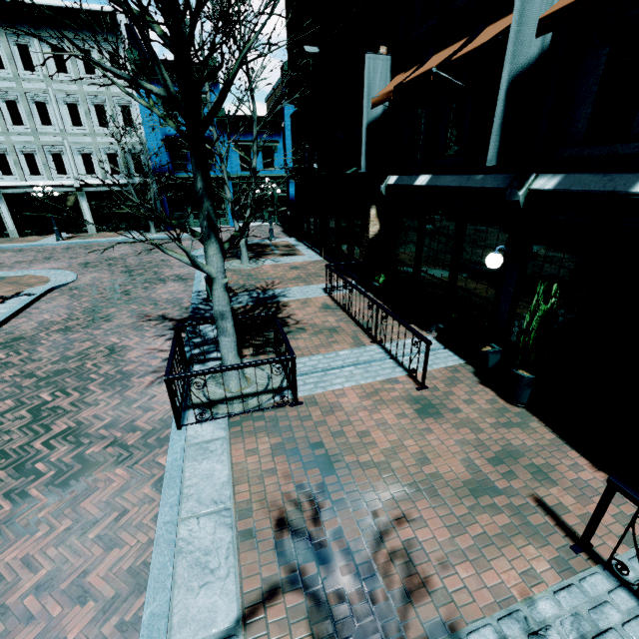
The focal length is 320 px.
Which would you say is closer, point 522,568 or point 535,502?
point 522,568

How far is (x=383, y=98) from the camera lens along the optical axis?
8.14 meters

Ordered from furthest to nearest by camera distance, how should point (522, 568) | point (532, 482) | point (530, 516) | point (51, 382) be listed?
point (51, 382) → point (532, 482) → point (530, 516) → point (522, 568)

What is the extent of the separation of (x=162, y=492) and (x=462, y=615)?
12.0 ft

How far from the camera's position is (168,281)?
1337cm

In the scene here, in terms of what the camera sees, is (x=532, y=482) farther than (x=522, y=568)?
Yes

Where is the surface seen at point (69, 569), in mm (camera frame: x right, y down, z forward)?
(-2757, 2757, 3521)

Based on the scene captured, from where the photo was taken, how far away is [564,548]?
11.6 ft

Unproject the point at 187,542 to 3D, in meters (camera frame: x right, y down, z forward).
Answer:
(-1.50, 2.53, 3.62)

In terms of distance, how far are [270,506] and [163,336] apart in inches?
243

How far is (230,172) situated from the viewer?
25312 millimetres

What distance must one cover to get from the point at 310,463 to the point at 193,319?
6267 mm

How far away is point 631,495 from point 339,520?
9.51 ft

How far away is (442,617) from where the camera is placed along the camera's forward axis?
300cm

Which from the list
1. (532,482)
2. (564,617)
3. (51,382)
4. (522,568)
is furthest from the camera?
(51,382)

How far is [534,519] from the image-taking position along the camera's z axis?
151 inches

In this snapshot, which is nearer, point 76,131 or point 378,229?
point 378,229

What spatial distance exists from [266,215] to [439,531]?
27.9 meters

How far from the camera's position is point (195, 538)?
12.0 feet

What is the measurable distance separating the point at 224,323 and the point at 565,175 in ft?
20.0

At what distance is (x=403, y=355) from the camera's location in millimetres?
6691

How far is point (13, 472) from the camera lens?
4.70 m

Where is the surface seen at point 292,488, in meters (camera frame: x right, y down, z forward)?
(-0.37, 2.25, 4.25)
